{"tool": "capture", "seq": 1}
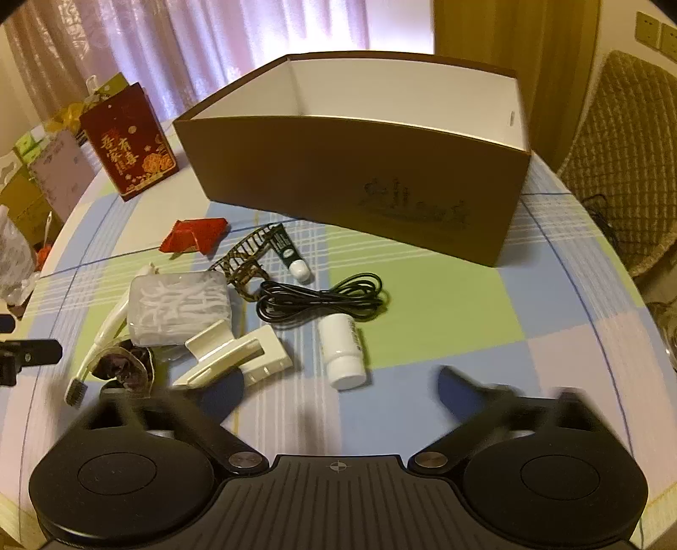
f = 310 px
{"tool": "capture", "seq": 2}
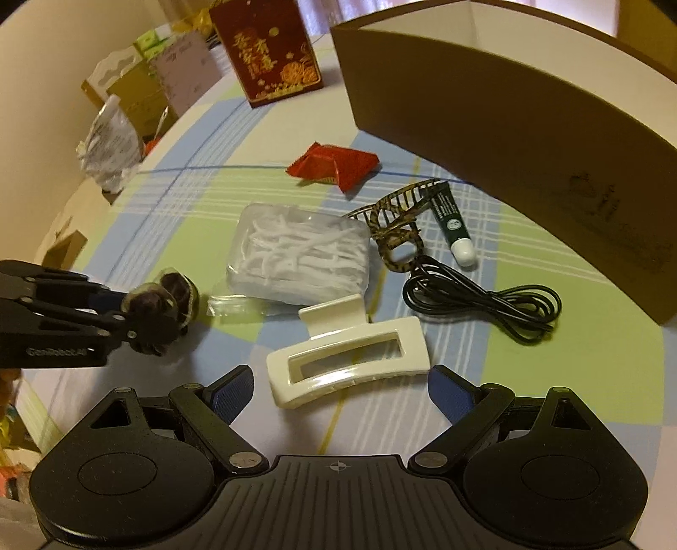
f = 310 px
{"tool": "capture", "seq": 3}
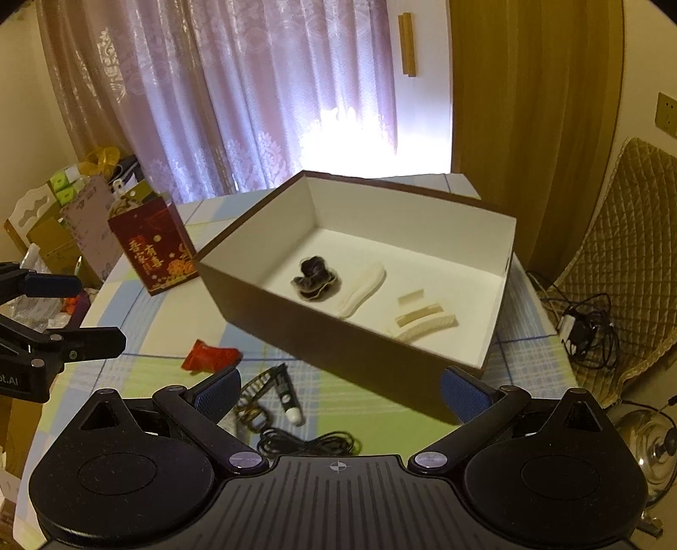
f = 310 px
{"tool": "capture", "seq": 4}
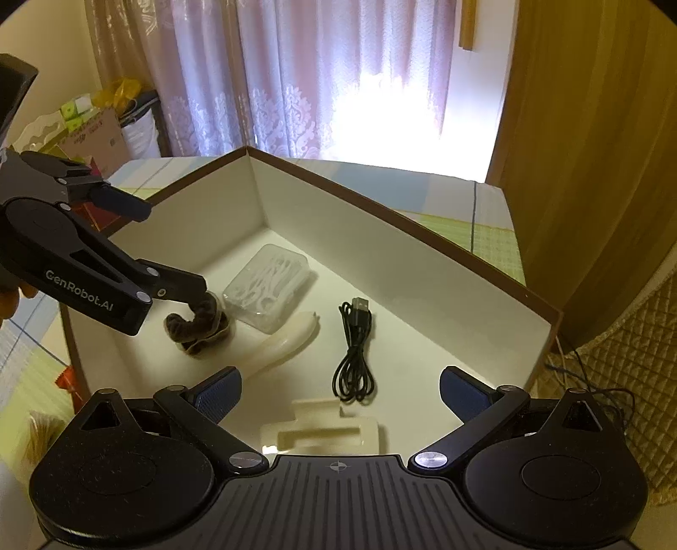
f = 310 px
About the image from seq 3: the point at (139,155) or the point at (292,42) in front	point at (292,42)
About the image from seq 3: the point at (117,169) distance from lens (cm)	120.1
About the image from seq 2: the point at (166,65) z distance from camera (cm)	79.0
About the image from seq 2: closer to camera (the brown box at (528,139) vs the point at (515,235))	brown box at (528,139)
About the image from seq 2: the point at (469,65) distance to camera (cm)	14.4
